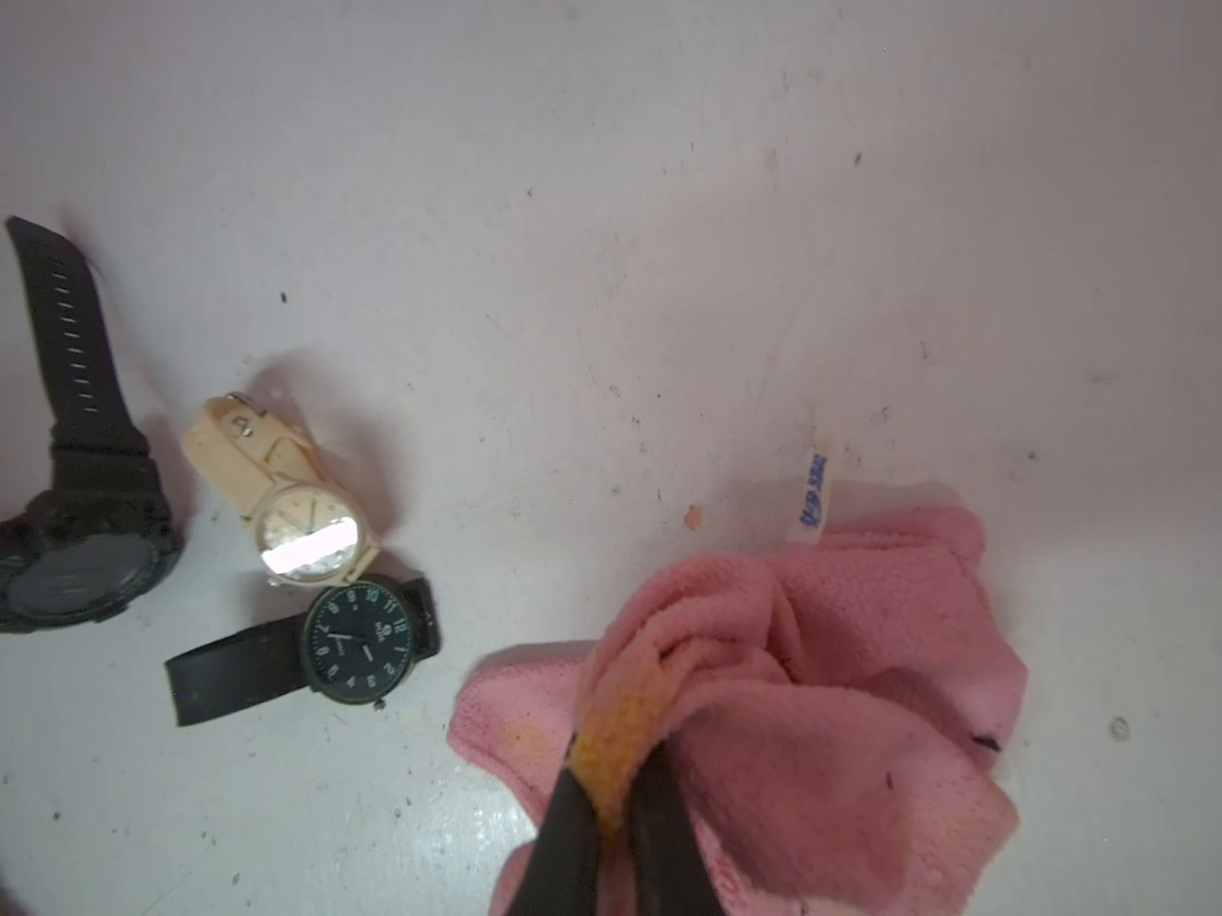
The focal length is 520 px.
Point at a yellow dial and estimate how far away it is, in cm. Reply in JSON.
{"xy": [306, 524], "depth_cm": 16.6}
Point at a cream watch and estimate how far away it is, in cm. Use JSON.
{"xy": [250, 454], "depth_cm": 16.5}
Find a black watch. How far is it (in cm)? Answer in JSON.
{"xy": [50, 569], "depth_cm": 16.7}
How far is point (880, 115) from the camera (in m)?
0.158
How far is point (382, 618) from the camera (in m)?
0.176
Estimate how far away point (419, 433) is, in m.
0.184
